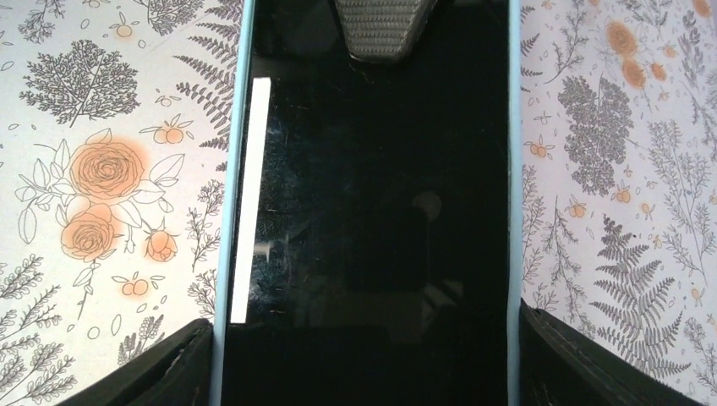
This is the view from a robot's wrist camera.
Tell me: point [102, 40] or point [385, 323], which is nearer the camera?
point [385, 323]
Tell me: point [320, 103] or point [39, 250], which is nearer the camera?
point [320, 103]
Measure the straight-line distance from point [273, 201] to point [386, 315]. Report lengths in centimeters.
4.0 cm
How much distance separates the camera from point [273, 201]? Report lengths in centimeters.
9.4 cm
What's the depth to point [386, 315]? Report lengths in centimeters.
8.8 cm
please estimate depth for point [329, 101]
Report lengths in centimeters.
10.1 cm
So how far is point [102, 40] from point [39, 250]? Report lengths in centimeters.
14.0 cm
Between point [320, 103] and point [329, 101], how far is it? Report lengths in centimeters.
0.3 cm
